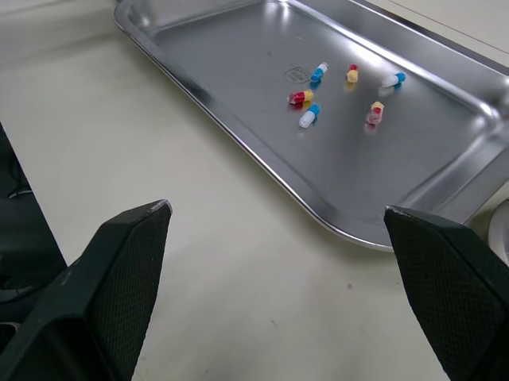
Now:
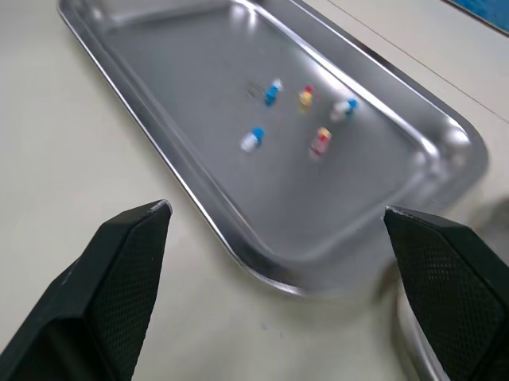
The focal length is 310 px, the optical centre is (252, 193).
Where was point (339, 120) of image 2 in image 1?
[388, 93]
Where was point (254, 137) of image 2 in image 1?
[312, 113]
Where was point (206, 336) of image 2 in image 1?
[295, 297]
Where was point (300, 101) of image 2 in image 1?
[347, 80]
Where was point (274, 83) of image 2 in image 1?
[320, 66]
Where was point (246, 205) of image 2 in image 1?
[312, 177]
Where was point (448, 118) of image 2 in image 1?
[506, 80]
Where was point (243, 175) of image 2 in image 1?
[304, 149]
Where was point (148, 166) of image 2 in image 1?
[212, 149]
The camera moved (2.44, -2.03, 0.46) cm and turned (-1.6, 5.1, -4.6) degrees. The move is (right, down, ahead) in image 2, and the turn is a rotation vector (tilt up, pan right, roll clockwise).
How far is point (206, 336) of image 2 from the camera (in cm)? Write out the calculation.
Same point in image 1: (295, 297)
Lens distortion: small
Corrected for the turn = (295, 297) rotated by (1.6, -5.1, 4.6) degrees = (259, 289)
Shift in x = 259 - 206 = 53 px
Pixels from centre = 259 - 252 = 7 px
Depth = (focal length × move right - pixels from centre × move ahead) / shift = (310 × 2.44 - 7 × 0.46) / 53 = (756.4 - 3.22) / 53 = 753.18 / 53 = 14.2 cm
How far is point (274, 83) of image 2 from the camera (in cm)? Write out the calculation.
Same point in image 1: (320, 66)
Lens distortion: small
Corrected for the turn = (320, 66) rotated by (1.6, -5.1, 4.6) degrees = (302, 63)
Shift in x = 302 - 274 = 28 px
Pixels from centre = 302 - 252 = 50 px
Depth = (focal length × move right - pixels from centre × move ahead) / shift = (310 × 2.44 - 50 × 0.46) / 28 = (756.4 - 23) / 28 = 733.4 / 28 = 26.2 cm
